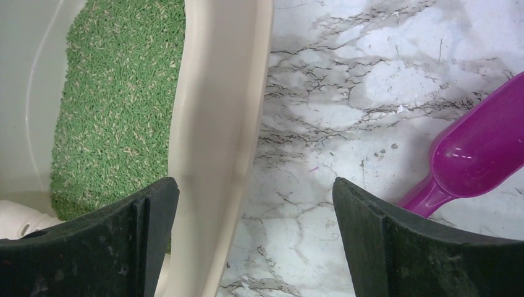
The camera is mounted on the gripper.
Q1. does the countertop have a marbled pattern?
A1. yes, it's pale with grey veins running through it.

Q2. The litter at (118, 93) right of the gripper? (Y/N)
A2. N

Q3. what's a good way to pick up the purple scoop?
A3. grip it by the handle

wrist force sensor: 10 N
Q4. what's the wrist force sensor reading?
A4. the wrist force sensor reads 10 N.

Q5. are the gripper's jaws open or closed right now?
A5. open, with nothing between them

